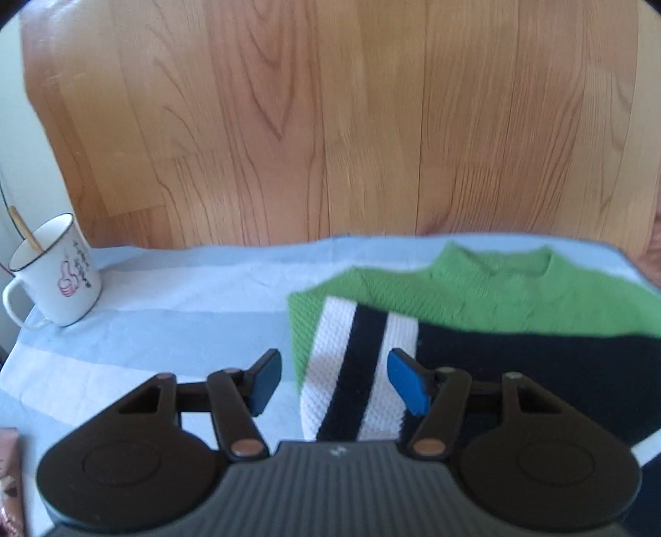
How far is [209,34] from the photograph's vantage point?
0.169 m

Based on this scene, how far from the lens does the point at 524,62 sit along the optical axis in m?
0.181

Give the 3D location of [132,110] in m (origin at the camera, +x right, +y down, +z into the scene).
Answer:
(-0.194, -0.163, 0.207)

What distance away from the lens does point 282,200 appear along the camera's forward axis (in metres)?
0.289

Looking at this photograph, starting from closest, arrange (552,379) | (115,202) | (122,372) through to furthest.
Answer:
(552,379) < (122,372) < (115,202)

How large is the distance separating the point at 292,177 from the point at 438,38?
18.4 centimetres

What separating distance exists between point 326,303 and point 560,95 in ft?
0.985

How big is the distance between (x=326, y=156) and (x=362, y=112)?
0.173 feet

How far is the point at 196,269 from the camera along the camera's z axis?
0.291 meters

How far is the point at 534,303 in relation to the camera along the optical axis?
0.225 meters

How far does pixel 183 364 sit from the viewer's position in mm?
208

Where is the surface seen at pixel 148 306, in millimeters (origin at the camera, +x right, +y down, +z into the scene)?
(-181, 21, 254)

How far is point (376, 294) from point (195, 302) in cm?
16.0

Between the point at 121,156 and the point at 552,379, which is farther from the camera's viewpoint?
the point at 121,156

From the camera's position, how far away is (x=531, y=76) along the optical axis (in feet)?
0.618

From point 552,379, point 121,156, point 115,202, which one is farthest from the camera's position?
point 115,202

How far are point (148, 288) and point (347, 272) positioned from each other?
7.97 inches

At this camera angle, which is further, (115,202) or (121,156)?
(115,202)

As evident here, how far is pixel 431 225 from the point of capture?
305mm

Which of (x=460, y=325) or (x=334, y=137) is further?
(x=334, y=137)

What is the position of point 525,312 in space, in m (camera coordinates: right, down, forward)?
(0.156, 0.024, 0.220)

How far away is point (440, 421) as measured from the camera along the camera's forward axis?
0.068 m

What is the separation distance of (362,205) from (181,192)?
0.187 metres
